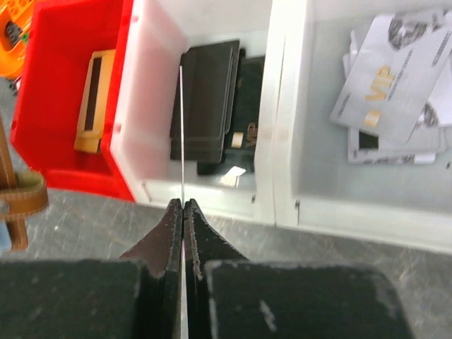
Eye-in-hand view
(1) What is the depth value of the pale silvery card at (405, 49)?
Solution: About 21.8 centimetres.
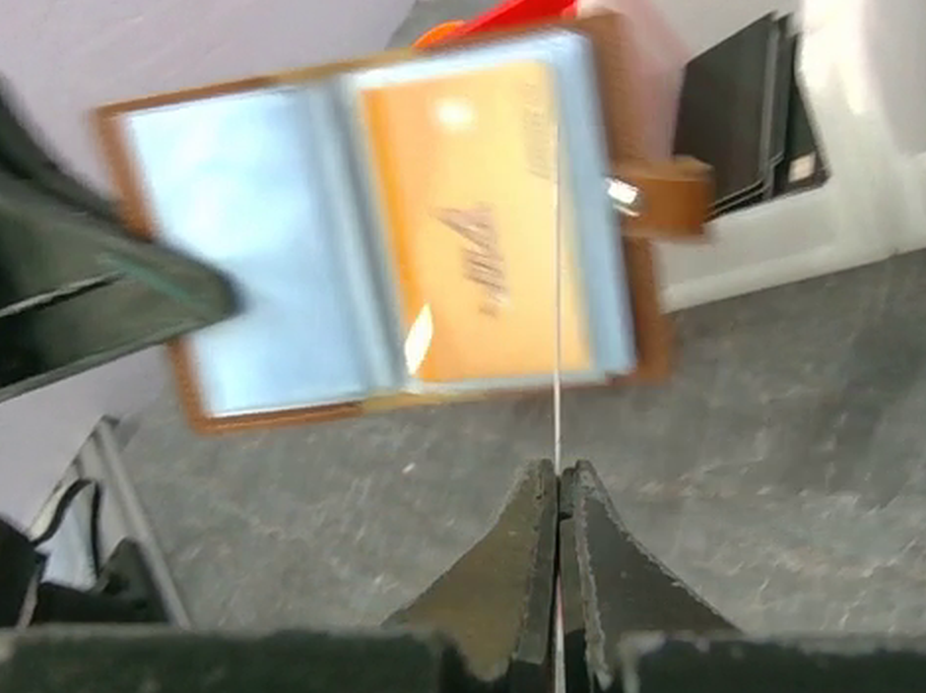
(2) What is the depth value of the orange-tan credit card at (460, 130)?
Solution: About 22.5 centimetres.
